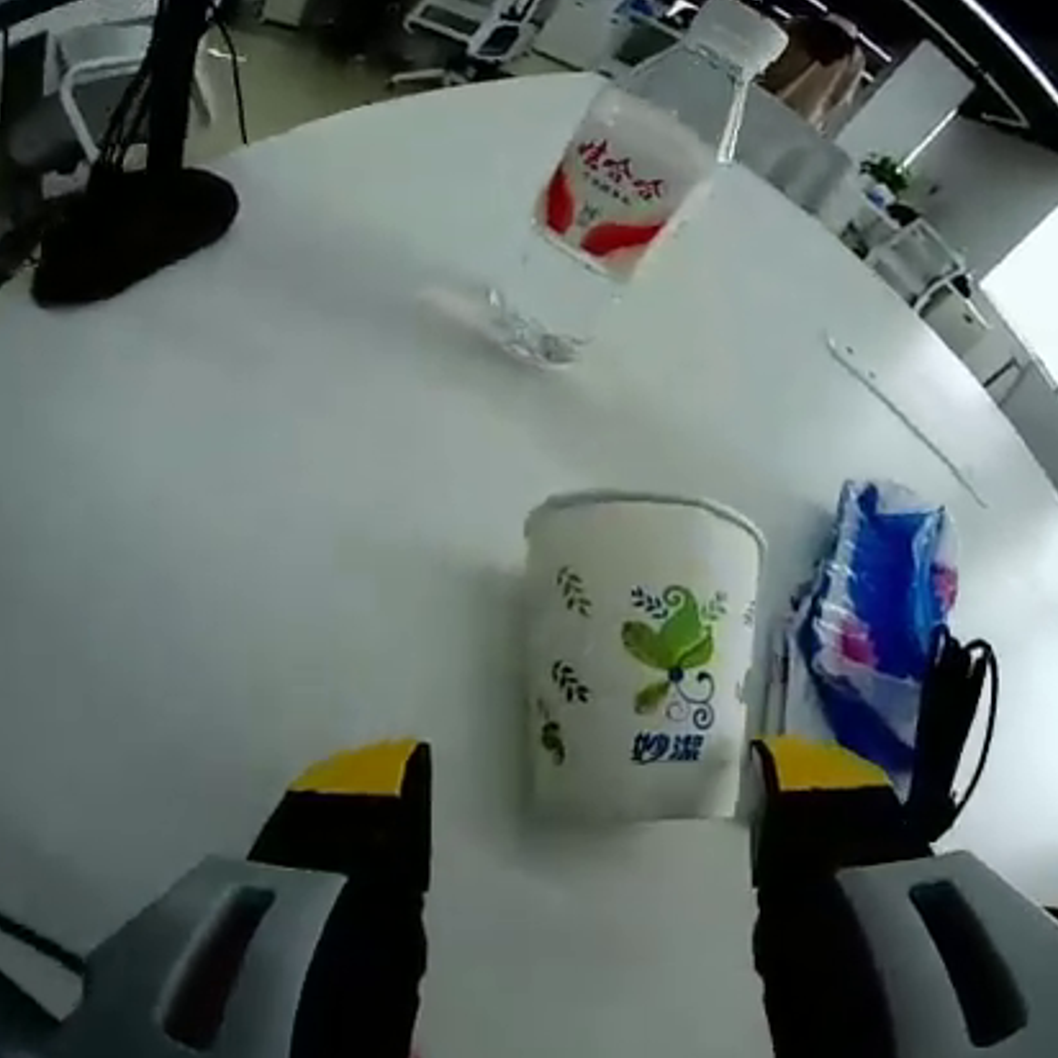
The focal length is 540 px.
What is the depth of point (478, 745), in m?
0.143
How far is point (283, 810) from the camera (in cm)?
7.4
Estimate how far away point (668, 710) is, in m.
0.117
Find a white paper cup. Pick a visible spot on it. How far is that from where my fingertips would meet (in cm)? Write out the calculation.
Where the fingertips would meet: pixel (580, 719), depth ≈ 12.4 cm
White paper cup: pixel (640, 584), depth ≈ 12.8 cm
Ahead = object depth - fingertip depth = 12.8 - 12.4 = 0.4 cm
Right of the fingertips ≈ 1.4 cm
Down from the fingertips ≈ -3.3 cm
Total distance = sqrt(ahead^2 + right^2 + down^2) = sqrt(0.4^2 + 1.4^2 + (-3.3)^2) = 3.6 cm
